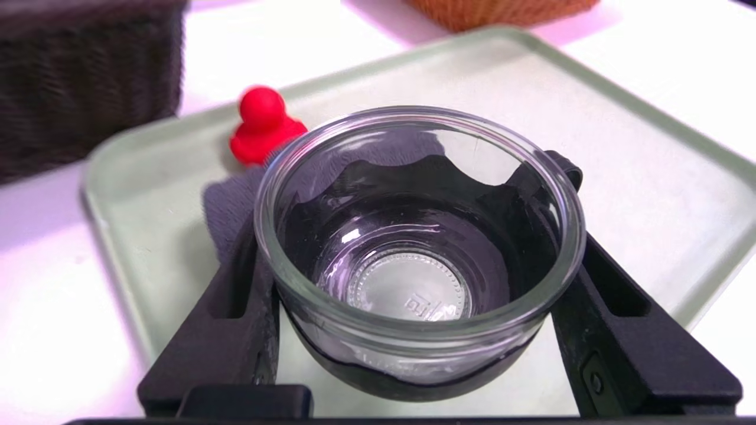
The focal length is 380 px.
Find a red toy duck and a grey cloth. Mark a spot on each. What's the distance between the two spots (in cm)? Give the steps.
Red toy duck: at (269, 127), depth ≈ 21.9 cm
Grey cloth: at (405, 145), depth ≈ 12.7 cm
Difference across the image ≈ 7.7 cm
Depth difference = 21.9 - 12.7 = 9.2 cm
Straight-line distance = √(difference across the image² + depth difference²) = √(7.7² + 9.2²) = 12.0 cm
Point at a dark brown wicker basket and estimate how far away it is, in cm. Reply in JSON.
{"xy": [90, 51], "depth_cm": 16.9}
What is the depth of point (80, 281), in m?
0.178
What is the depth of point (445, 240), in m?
0.135
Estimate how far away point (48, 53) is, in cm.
15.9
